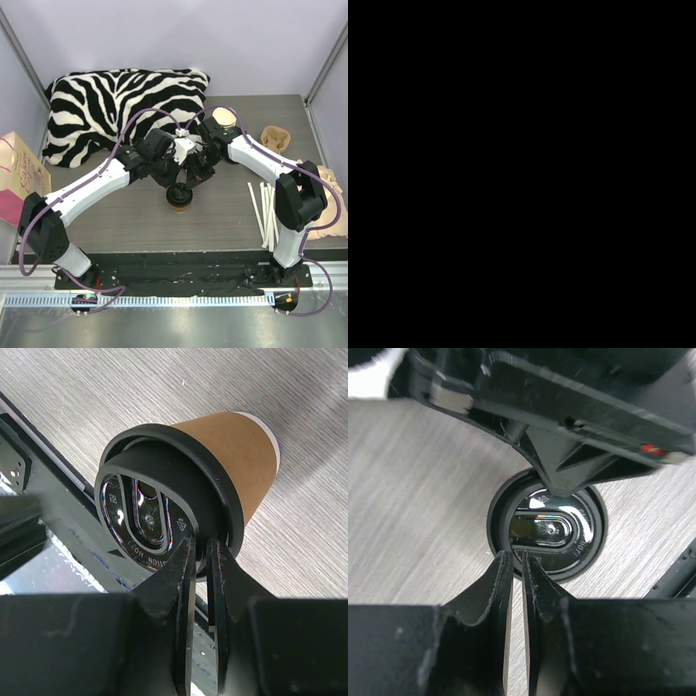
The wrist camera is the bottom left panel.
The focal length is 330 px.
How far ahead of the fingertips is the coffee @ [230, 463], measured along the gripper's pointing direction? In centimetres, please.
3.1 cm.
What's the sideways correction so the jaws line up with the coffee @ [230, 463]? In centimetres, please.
Right by 1.2 cm.
